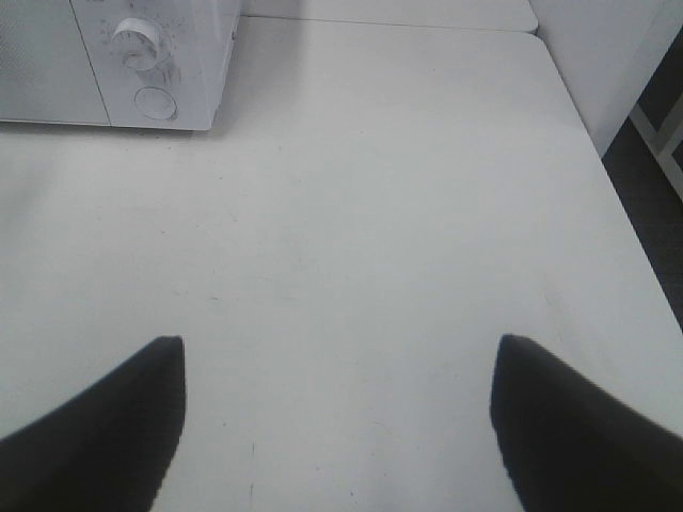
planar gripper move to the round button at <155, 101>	Left: 15.9 centimeters, up: 1.3 centimeters.
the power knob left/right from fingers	Left: 15.1 centimeters.
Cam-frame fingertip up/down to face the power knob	Up.
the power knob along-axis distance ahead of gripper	34.5 centimeters.
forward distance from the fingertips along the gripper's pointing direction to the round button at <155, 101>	39.5 centimeters.
